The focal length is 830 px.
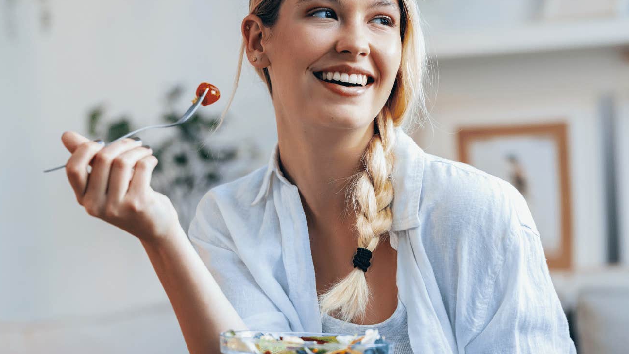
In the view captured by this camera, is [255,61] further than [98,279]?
No

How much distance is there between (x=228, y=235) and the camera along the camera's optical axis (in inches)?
52.5

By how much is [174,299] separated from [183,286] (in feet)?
0.09

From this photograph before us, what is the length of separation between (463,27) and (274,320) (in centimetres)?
196

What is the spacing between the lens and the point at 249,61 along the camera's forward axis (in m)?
1.31

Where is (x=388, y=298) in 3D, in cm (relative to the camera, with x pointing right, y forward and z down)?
(11, 122, 18)

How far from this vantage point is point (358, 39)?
116 centimetres

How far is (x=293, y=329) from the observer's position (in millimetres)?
1256

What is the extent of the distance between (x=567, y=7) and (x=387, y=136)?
1715mm

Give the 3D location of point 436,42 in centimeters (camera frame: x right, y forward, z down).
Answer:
(42, 284, -46)

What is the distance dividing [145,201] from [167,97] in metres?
2.26

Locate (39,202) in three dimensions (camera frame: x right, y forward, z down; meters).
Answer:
(-1.13, 3.46, 0.10)

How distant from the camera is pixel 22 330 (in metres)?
2.31

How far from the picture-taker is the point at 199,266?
1022 mm

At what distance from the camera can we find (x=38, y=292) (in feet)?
11.4

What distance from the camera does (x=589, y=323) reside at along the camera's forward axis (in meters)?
2.16

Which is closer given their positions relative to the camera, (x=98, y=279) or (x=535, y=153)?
(x=535, y=153)

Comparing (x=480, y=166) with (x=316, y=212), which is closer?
(x=316, y=212)

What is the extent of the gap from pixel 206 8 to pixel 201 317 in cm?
246

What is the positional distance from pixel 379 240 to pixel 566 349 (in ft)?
1.02

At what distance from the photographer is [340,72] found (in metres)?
1.17

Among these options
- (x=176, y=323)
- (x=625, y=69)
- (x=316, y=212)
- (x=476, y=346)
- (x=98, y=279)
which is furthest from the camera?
(x=98, y=279)

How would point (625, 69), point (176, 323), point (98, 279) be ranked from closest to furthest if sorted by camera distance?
point (176, 323)
point (625, 69)
point (98, 279)
